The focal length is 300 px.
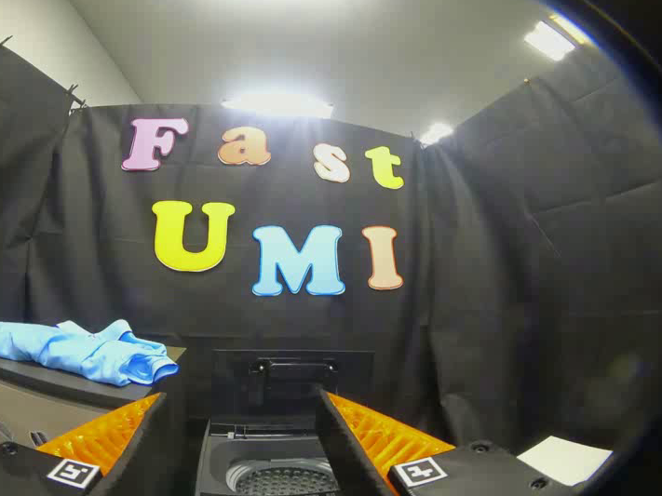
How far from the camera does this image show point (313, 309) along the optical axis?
112.0cm

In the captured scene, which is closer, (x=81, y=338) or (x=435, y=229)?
(x=81, y=338)

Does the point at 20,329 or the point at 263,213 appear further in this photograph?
the point at 263,213

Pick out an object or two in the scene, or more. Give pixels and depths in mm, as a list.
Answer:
- crumpled light-blue garment (69, 351): 259 mm
- grey cabinet (18, 395): 177 mm

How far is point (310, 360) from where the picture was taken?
590 mm

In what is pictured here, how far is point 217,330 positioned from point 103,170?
0.867m

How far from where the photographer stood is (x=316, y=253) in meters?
1.179

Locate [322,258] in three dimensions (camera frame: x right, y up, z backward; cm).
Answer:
(-3.1, -4.5, -118.2)

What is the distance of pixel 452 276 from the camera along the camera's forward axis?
1205mm

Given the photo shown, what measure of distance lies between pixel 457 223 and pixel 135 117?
1531mm

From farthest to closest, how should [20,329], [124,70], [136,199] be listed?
[124,70]
[136,199]
[20,329]

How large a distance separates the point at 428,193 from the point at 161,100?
9.179 feet

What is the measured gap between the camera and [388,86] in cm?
245.6

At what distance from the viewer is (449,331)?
3.676 ft

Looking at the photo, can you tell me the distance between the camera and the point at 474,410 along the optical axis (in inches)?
35.03

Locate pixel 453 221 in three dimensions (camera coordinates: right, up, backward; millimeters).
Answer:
(559, 142, -1293)

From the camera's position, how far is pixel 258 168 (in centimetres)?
122.5

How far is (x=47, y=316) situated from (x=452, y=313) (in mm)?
1520
